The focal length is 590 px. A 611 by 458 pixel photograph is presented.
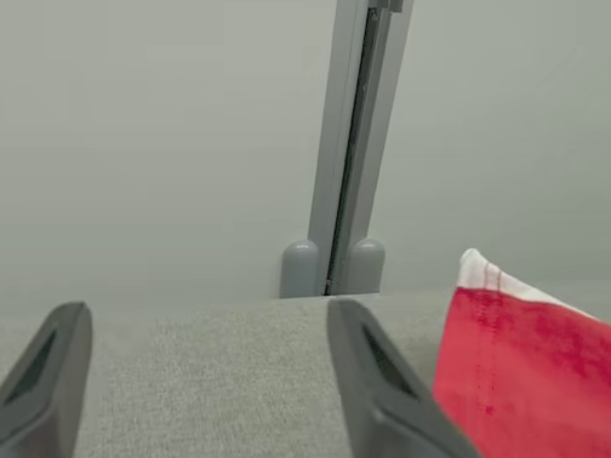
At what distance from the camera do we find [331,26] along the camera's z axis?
56.3 cm

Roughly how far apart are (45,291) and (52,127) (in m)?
0.176

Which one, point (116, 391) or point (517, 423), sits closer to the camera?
point (517, 423)

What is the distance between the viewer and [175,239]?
24.01 inches

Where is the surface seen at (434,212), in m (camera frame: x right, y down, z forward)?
(0.139, -0.016, 0.680)

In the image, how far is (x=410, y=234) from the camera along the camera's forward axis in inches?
27.02

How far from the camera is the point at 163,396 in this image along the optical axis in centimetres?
22.9

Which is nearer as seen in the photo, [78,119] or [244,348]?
[244,348]

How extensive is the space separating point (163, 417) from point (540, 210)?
1.957 feet

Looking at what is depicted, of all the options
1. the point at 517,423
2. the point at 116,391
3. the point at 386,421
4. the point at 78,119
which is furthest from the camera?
the point at 78,119

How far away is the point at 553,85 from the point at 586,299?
0.361 m

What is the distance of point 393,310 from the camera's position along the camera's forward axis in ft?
1.059

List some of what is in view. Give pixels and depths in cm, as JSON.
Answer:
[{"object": "vertical metal post", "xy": [370, 57], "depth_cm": 60.0}]

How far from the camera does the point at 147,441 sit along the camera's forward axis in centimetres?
20.3

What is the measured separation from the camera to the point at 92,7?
495mm

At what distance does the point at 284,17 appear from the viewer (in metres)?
0.546

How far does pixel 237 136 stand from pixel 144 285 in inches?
7.40

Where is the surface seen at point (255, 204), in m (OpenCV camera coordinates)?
(-0.053, -0.025, 0.618)
